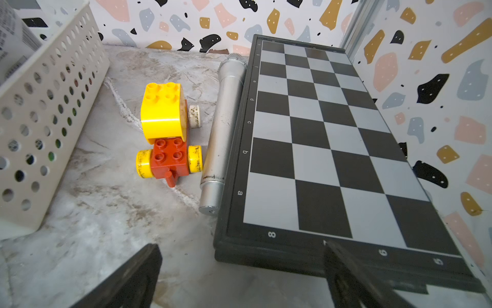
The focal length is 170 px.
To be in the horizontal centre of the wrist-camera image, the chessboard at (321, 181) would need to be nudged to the left.
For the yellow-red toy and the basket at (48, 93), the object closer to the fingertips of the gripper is the yellow-red toy.
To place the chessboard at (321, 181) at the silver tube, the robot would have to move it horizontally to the left in the image.
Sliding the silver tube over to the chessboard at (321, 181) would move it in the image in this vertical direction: down.
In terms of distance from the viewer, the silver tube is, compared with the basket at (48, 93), farther.
